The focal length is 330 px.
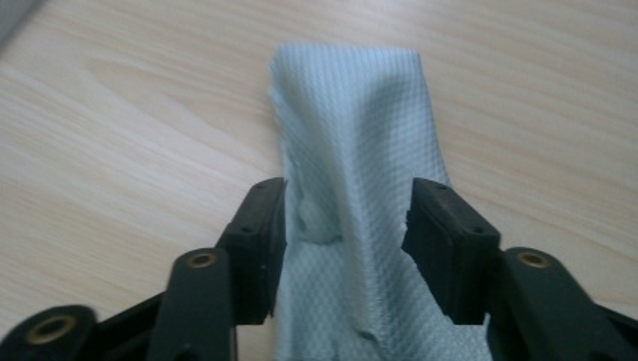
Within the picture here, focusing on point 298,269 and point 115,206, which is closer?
point 298,269

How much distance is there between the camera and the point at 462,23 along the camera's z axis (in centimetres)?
18.9

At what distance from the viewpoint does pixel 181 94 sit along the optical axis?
0.159 meters

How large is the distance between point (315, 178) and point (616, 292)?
0.466 ft

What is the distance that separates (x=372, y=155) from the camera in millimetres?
123

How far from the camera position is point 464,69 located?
17.7 cm

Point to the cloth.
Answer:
[354,113]

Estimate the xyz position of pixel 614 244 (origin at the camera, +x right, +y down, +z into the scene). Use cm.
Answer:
(13.7, 3.0, 15.0)

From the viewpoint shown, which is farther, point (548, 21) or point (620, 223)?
point (548, 21)

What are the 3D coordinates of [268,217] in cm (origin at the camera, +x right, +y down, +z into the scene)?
(-1.2, 0.9, 7.9)

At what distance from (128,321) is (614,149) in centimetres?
21.7

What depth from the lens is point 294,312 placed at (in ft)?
0.350

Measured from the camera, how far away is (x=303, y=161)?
13.2 centimetres

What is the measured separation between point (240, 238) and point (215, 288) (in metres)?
0.014

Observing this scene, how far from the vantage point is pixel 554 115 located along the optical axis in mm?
170

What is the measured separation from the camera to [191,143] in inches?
5.96

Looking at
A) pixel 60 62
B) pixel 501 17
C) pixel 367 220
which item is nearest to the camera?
pixel 367 220

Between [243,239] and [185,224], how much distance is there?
3.15 inches
